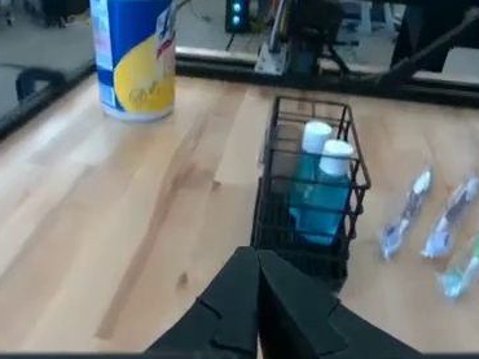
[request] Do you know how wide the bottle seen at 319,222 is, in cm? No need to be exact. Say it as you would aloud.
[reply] three centimetres
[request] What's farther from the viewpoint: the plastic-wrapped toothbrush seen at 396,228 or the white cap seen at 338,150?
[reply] the plastic-wrapped toothbrush
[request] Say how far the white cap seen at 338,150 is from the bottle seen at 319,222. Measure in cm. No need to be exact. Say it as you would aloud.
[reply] seven centimetres
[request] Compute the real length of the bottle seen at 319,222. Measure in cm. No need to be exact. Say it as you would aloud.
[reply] ten centimetres
